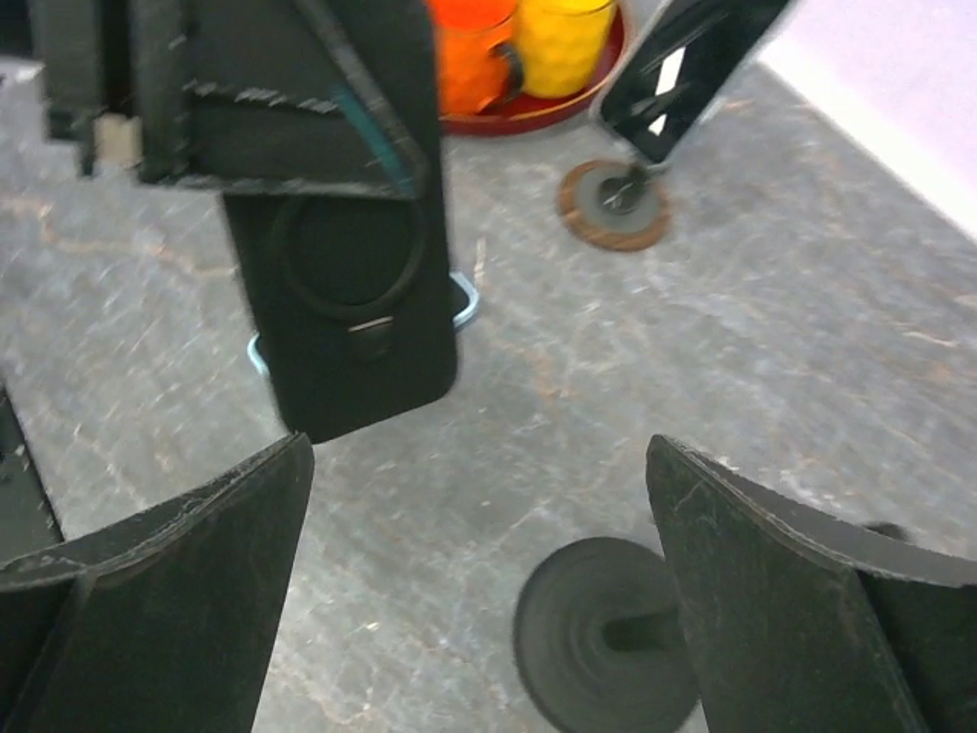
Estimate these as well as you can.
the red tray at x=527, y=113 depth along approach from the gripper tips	15.7 in.
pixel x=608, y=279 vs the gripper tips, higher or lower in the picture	Higher.
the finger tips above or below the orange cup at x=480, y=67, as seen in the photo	Below.
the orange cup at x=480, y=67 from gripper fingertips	16.2 in.
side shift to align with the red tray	Right: 1.5 in.
